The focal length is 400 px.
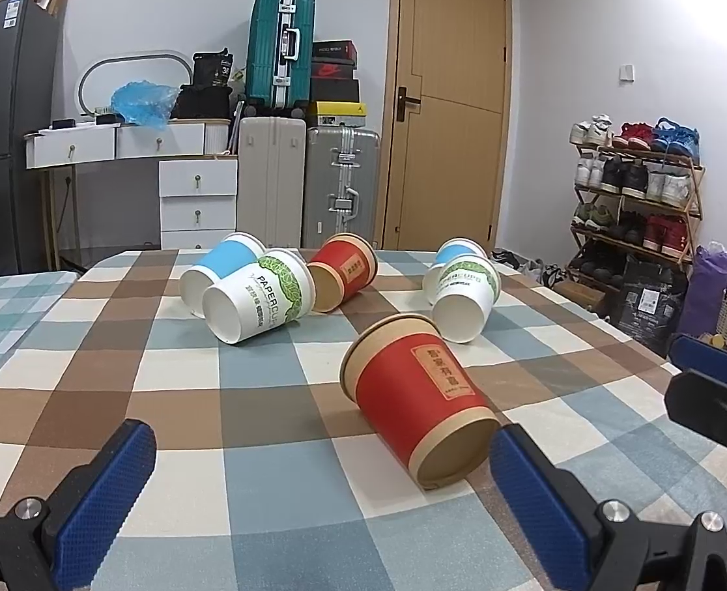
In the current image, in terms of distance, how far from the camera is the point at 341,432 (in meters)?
0.241

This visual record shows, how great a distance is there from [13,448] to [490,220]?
2.952 metres

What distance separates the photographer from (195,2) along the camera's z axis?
5.356 ft

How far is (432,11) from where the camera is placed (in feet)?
7.110

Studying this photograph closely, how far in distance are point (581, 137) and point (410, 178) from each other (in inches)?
43.87

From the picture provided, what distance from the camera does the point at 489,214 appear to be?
278.7 cm

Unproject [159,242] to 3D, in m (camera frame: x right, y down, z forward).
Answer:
(-1.100, -0.297, 1.962)

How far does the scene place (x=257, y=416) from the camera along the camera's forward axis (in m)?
0.246

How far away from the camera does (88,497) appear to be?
66 mm

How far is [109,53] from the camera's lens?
5.088 ft

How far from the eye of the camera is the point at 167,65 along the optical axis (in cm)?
166.1

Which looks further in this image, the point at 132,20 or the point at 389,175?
the point at 389,175

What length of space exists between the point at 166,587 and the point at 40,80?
229.2 centimetres

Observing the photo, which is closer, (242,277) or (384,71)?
(242,277)

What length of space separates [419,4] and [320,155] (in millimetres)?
1471

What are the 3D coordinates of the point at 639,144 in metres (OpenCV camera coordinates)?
(1.278, -0.688, 1.416)

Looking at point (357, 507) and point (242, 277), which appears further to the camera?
point (242, 277)

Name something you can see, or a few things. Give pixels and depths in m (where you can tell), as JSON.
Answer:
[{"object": "white-green cup", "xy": [259, 305], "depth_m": 0.326}, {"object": "checked tablecloth", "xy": [266, 485], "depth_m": 0.191}, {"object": "blue cup", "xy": [223, 270]}, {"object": "shoe rack", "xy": [627, 202], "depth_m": 1.630}, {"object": "red cup", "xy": [416, 397], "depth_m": 0.200}]
